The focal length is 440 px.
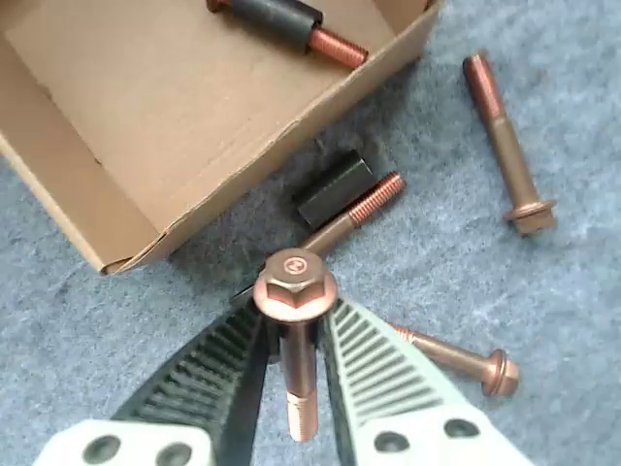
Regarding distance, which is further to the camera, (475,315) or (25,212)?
(25,212)

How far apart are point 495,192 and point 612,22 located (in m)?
0.081

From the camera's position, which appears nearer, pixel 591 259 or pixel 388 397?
pixel 388 397

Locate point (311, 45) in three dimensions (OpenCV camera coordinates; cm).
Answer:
(0.0, -7.7, 18.1)

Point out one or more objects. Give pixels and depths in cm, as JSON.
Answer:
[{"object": "copper bolt", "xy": [298, 292], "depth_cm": 11.2}, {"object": "loose sleeve", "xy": [335, 189], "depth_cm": 18.3}, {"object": "cardboard box", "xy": [97, 147], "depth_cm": 20.7}]

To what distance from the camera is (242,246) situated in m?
0.205

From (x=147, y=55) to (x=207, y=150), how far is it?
0.050m

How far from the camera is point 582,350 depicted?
19.0 cm

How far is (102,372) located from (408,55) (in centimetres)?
20.5

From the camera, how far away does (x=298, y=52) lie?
0.629 ft

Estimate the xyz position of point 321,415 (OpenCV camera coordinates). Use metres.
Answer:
(0.005, 0.086, 0.207)

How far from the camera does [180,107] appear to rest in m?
0.201

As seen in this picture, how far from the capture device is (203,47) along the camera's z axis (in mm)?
197

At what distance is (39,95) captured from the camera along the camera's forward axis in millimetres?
199

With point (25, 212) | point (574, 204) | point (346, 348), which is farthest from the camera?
point (25, 212)

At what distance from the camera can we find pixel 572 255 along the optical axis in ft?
0.615

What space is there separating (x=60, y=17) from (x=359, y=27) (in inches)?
5.44

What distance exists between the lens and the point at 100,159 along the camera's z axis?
8.18 inches
